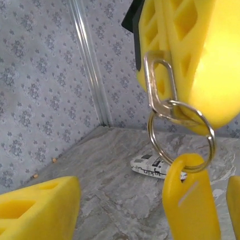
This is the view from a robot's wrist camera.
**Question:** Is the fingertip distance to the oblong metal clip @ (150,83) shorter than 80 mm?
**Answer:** yes

